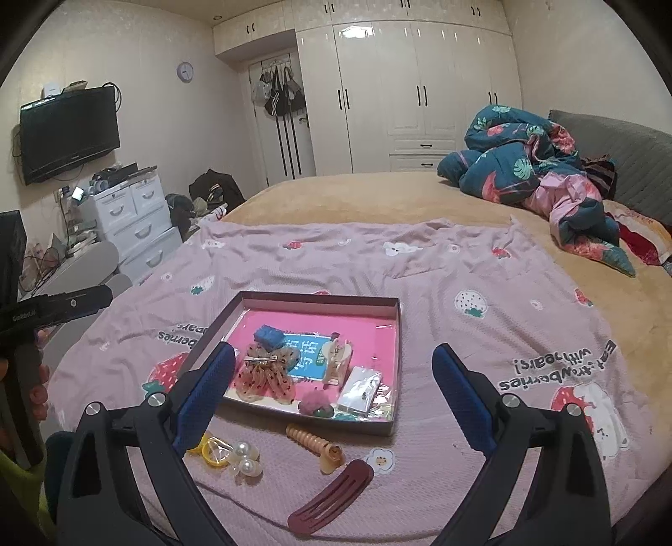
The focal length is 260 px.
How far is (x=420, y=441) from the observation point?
0.236 m

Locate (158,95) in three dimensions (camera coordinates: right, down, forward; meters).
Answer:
(-1.533, -1.580, 1.438)

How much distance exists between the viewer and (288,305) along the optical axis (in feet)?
1.548

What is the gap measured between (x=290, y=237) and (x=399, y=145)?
7.133 feet

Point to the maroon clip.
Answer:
(332, 498)

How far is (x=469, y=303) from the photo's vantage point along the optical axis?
411 mm

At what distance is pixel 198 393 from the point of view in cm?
7.5

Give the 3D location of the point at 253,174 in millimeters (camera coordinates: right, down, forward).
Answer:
(-1099, -1405, 3233)

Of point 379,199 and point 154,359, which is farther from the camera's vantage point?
point 379,199

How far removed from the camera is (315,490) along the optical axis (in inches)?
7.94

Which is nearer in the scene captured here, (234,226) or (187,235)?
(234,226)

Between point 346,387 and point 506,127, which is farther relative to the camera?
point 506,127

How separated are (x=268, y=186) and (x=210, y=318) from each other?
3320mm

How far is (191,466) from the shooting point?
0.215 meters

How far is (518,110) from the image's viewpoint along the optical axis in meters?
0.876

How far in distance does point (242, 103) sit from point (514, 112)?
318.4 centimetres

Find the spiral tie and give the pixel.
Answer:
(313, 444)

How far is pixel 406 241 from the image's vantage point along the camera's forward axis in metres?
0.643

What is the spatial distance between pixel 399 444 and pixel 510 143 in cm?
127.7
